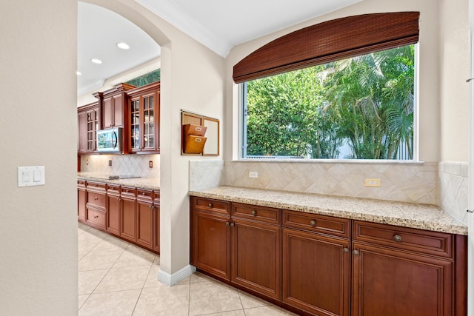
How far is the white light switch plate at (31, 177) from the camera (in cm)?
125.7
